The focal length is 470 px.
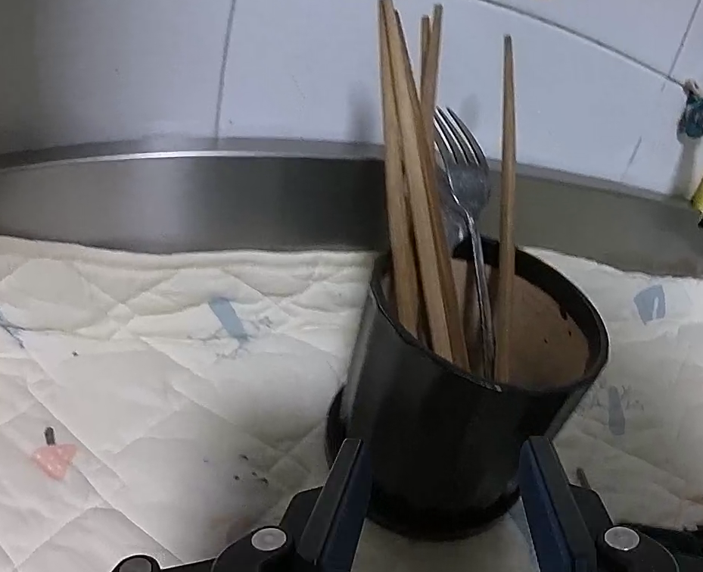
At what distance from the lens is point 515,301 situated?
223mm

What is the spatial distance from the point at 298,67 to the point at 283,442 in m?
0.206

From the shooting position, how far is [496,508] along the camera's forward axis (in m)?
0.202

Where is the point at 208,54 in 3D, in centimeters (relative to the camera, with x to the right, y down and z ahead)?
(-8.5, -12.8, 23.0)

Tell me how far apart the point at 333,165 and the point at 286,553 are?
223 millimetres

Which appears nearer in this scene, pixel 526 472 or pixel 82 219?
pixel 526 472

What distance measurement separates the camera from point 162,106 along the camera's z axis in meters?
0.241

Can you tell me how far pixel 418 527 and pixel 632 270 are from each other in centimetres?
34.2

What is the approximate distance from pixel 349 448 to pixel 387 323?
0.057 meters

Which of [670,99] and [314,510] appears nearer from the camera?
[314,510]

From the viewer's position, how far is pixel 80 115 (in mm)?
227

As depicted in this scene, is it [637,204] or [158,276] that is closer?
[158,276]

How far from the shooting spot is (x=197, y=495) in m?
0.201

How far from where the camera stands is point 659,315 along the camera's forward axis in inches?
14.46

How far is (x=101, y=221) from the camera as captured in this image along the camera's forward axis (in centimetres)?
24.4

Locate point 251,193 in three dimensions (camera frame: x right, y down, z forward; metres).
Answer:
(-0.058, -0.053, 0.261)

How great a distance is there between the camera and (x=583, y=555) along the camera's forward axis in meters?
0.065

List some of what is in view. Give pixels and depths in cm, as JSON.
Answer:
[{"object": "holder", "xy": [445, 431], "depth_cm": 15.9}]
